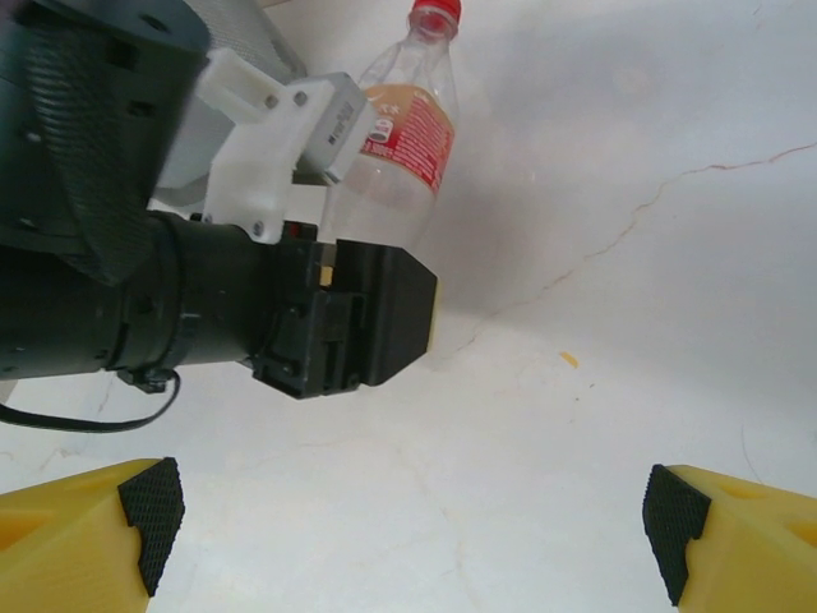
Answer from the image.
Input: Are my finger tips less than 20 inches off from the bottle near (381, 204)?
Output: Yes.
